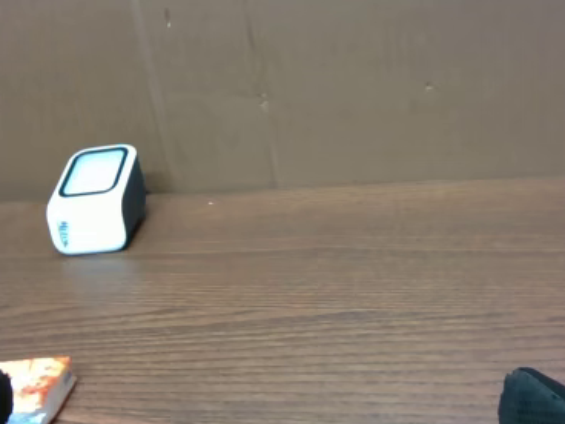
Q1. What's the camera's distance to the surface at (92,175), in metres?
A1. Roughly 0.58 metres from the viewpoint.

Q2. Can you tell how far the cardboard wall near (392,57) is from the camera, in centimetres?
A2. I'd say 56 centimetres.

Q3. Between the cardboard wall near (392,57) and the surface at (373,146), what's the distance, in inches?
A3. approx 4 inches

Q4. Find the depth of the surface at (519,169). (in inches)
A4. Its depth is about 23 inches.

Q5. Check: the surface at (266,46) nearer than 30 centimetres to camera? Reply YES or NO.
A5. NO.

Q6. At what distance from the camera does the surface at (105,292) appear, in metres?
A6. 0.48 metres, roughly.

